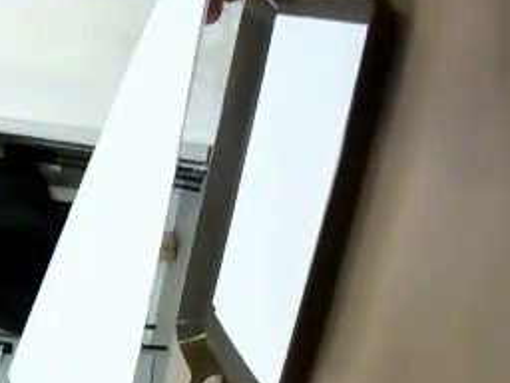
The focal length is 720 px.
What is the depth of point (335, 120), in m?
0.516
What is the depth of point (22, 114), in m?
3.964
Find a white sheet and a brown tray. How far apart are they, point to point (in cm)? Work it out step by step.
White sheet: pixel (315, 52), depth ~ 56.1 cm
Brown tray: pixel (208, 336), depth ~ 74.1 cm
Offset across the image ~ 26.2 cm
Depth offset = 74.1 - 56.1 = 18.0 cm
Distance = sqrt(offset across the image**2 + depth offset**2) = sqrt(26.2**2 + 18.0**2) = 31.8 cm
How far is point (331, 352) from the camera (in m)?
0.487
